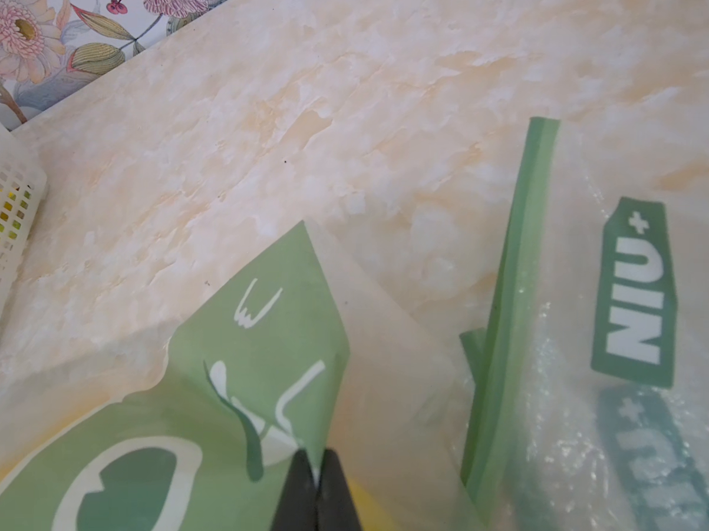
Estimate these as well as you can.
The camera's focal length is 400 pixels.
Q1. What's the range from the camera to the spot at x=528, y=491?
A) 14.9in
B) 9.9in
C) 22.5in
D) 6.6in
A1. D

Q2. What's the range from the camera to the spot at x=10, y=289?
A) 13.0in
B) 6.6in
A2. A

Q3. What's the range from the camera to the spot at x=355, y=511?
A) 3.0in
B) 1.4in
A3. A

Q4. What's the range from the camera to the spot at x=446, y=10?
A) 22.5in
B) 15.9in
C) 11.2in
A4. C

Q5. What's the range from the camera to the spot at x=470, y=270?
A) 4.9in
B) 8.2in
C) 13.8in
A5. B

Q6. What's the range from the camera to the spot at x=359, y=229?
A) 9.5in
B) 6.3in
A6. A

